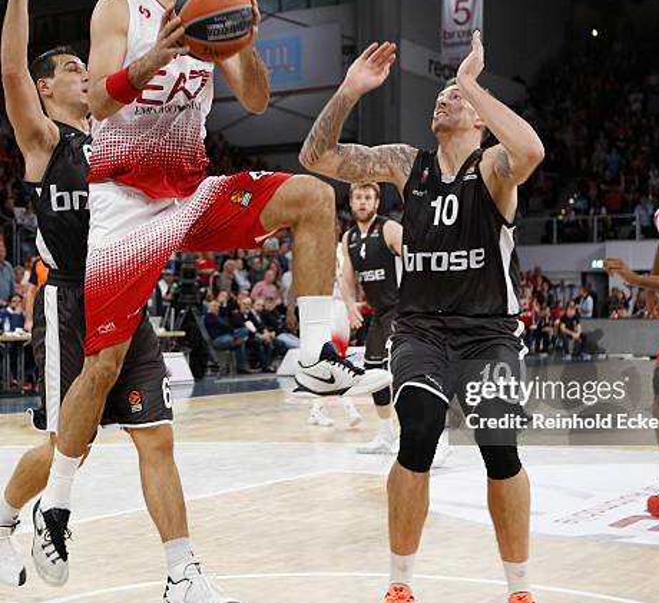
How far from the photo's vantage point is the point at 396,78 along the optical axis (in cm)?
2285

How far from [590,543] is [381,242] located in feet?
12.3

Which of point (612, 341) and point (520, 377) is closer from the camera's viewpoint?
point (520, 377)

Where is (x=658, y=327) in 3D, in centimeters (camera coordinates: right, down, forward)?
(643, 51, 2085)

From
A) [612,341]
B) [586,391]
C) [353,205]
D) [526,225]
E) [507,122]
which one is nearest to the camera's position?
[507,122]

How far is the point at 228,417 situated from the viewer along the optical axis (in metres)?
11.3

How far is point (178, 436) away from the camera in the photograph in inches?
381

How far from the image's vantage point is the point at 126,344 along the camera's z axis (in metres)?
3.86

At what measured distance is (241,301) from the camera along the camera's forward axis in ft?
52.7

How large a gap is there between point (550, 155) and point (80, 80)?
82.9ft

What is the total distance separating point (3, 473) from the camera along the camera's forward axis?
299 inches

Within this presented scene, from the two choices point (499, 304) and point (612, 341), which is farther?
point (612, 341)

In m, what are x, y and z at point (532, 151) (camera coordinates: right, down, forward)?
(0.71, -0.53, 3.73)

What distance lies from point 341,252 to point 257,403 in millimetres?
4483

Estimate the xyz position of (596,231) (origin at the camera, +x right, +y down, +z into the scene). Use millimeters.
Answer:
(6235, -1636, 24872)

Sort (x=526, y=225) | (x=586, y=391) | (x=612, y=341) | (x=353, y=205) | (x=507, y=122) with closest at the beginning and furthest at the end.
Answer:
(x=507, y=122) → (x=353, y=205) → (x=586, y=391) → (x=612, y=341) → (x=526, y=225)

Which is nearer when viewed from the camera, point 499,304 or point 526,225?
point 499,304

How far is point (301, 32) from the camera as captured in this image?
23358 mm

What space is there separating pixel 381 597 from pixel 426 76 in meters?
21.5

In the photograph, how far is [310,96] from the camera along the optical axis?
80.0ft

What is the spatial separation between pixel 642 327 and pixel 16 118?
1852cm

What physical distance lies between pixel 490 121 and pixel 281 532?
106 inches

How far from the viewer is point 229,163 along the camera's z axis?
23.7 meters
